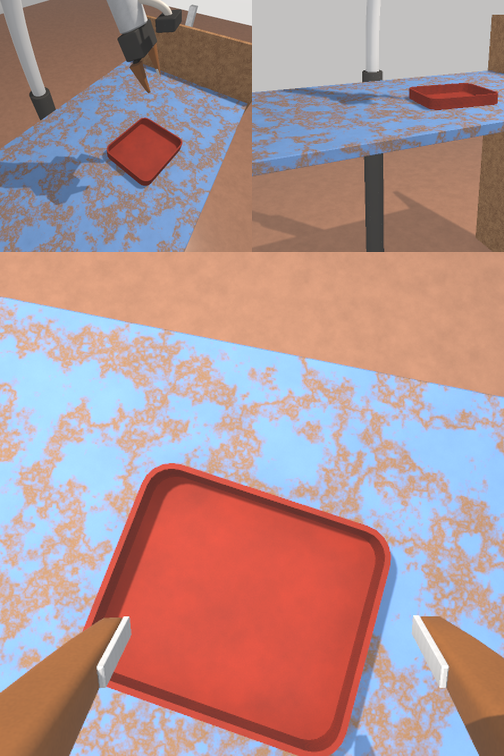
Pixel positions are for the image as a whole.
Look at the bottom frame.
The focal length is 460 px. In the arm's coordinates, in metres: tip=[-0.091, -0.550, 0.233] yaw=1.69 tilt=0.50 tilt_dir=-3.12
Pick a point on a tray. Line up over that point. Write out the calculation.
Tray: pixel (243, 609)
Going straight down, the gripper lands at: (252, 599)
Gap right in the image ≈ -0.008 m
Gap up in the image ≈ -0.008 m
Image right, in the arm's axes = (cos(yaw), sin(yaw)) = (cos(1.69), sin(1.69)) = (-0.119, 0.993)
Image up, in the arm's axes = (-sin(yaw), cos(yaw)) = (-0.993, -0.119)
Move = gap right × image right + gap up × image up = -0.008 × (-0.119, 0.993) + (-0.008) × (-0.993, -0.119) = (0.009, -0.007) m
New position = tip + move = (-0.091, -0.550) + (0.009, -0.007) = (-0.082, -0.557) m
Distance to move = √(0.009² + (-0.007)²) = 0.011 m
Lined up already (within 0.02 m)? 0.011 < 0.02, so yes
